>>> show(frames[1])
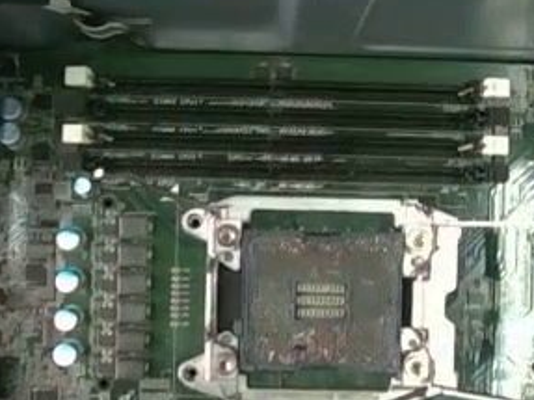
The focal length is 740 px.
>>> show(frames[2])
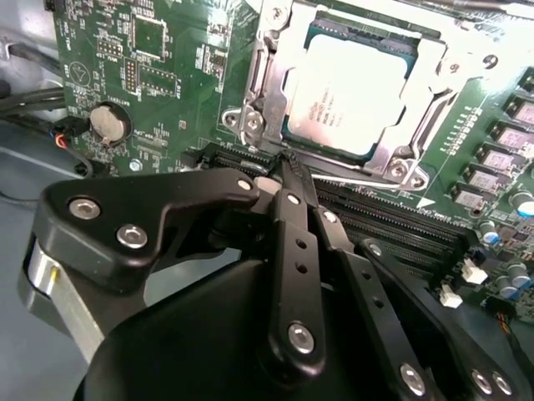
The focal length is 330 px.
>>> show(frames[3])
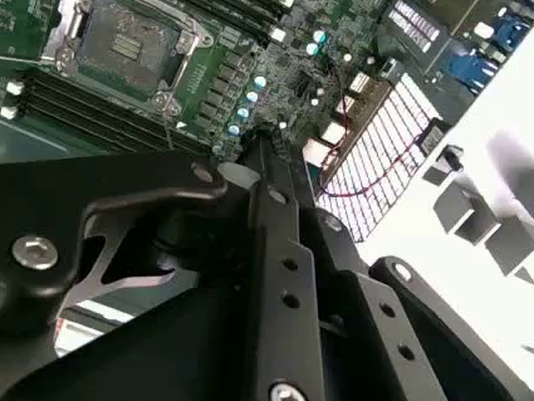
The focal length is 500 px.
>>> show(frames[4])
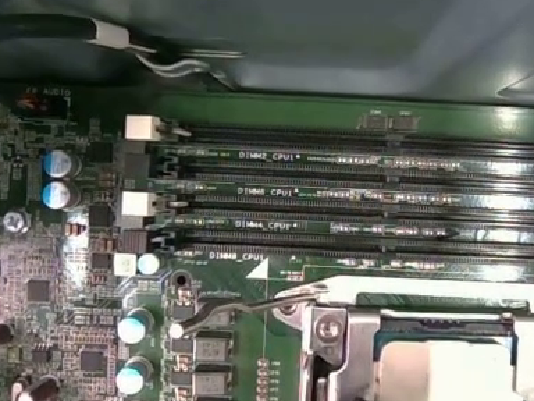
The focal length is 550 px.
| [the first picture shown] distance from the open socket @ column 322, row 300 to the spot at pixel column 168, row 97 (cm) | 9.4 |
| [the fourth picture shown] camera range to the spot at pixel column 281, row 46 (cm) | 13.2 |
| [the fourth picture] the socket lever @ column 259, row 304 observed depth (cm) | 16.8 |
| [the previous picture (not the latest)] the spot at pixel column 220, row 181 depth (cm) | 11.9 |
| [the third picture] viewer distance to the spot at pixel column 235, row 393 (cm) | 6.7 |
